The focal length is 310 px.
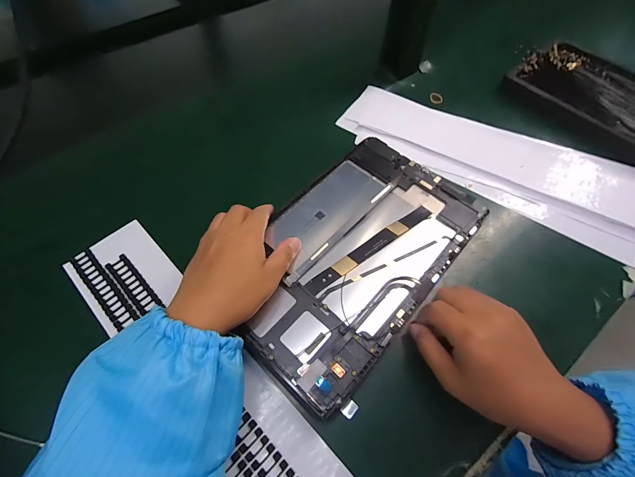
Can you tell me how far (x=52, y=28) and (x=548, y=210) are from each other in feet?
4.039

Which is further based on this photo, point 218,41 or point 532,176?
point 218,41

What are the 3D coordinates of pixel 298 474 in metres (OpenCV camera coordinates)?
(-0.014, 0.167, 0.222)

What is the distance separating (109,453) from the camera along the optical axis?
16.4 cm

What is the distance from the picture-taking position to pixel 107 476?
0.160 m

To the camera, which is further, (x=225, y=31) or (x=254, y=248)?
(x=225, y=31)

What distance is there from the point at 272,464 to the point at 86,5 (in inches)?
48.91

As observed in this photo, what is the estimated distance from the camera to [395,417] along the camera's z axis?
0.810 ft

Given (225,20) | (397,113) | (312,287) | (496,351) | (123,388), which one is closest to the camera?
(123,388)

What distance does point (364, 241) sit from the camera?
285 mm

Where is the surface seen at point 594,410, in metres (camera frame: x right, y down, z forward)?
(0.183, 0.114, 0.208)

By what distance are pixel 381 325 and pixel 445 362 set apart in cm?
5.1

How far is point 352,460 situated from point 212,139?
0.812 meters

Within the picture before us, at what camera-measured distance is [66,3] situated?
0.859 m

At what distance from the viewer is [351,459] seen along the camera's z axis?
22.7 centimetres

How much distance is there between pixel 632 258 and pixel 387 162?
0.256 meters

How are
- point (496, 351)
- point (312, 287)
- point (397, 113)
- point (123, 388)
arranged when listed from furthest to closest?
1. point (397, 113)
2. point (312, 287)
3. point (496, 351)
4. point (123, 388)

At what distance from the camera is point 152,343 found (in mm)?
192

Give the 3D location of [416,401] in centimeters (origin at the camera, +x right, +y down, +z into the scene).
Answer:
(7.9, 13.0, 25.1)

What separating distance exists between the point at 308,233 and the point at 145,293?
0.159 metres

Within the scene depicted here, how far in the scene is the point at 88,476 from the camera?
0.158 m

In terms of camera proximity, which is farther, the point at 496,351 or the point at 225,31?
the point at 225,31

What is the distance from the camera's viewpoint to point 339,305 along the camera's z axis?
258mm
